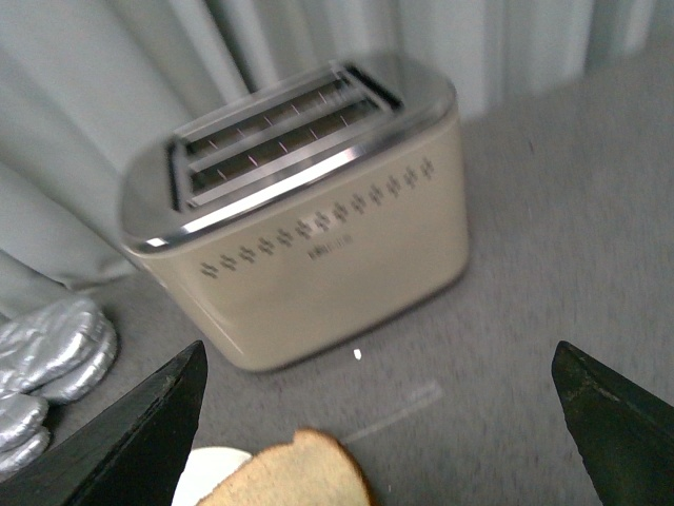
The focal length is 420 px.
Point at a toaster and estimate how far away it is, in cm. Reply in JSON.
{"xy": [298, 215], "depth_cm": 26.3}
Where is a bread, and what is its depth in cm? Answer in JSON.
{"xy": [308, 471], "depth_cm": 28.3}
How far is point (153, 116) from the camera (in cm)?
43.1
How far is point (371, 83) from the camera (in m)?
0.320
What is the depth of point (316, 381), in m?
0.363
